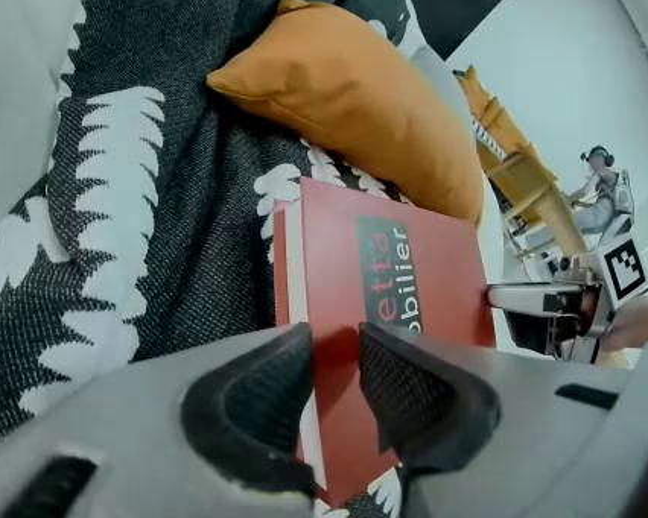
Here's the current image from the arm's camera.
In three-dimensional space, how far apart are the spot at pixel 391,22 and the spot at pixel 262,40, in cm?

27.5 cm

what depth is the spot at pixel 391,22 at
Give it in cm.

23.4 cm

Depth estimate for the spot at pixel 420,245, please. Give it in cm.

14.7 cm

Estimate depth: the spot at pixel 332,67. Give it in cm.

13.6 cm

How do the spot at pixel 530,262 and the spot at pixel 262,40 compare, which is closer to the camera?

the spot at pixel 262,40

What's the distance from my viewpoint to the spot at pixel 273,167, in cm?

15.9 cm

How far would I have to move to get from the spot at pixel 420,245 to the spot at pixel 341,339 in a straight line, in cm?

8.0 cm

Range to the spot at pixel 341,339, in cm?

11.7 cm

